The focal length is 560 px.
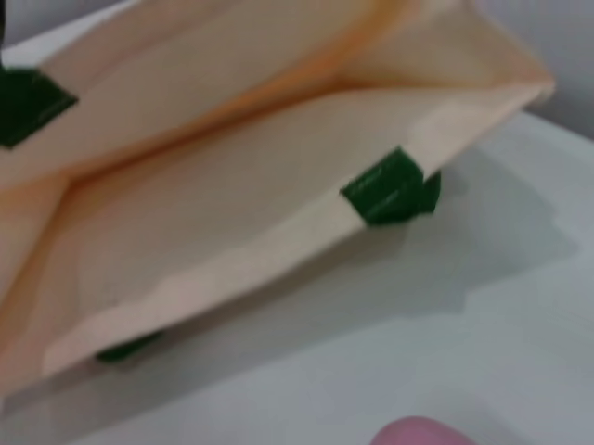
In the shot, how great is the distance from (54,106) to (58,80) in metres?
0.012

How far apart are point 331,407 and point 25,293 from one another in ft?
0.542

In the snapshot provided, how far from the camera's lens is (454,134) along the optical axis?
0.259 m

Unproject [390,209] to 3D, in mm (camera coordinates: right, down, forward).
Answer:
(39, -6, 254)

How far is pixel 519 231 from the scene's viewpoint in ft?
0.967

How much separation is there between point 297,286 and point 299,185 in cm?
5.4

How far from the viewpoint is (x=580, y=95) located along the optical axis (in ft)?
1.282

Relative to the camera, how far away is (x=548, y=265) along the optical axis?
0.903 feet

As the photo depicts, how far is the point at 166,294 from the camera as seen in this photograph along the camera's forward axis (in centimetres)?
26.1

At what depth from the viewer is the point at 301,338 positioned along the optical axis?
271mm

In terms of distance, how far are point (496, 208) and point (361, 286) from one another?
3.52 inches

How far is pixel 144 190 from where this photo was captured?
32.5 centimetres

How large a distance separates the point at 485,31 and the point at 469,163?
0.327 ft

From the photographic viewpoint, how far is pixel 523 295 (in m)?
0.265

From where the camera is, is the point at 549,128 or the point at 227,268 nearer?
the point at 227,268

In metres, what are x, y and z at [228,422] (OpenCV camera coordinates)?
(-0.032, 0.086, 0.246)

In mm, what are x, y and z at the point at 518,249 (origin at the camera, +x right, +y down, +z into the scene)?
(108, 13, 285)

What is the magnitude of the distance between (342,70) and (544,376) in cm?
19.7

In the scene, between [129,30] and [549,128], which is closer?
[129,30]

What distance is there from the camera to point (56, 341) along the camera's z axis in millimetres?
257
